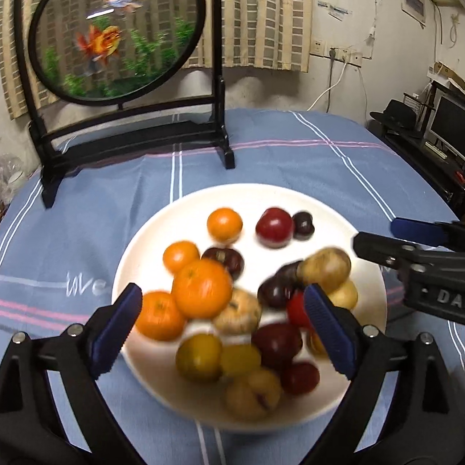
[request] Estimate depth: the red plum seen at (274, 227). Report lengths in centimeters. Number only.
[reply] 21.7
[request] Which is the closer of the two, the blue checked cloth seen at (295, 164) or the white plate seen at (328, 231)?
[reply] white plate
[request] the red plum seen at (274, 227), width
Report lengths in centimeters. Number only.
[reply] 3.9
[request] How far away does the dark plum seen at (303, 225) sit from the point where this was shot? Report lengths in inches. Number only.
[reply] 9.2
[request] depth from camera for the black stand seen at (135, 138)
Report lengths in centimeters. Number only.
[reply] 35.9
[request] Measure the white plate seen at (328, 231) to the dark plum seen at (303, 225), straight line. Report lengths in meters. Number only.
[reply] 0.033
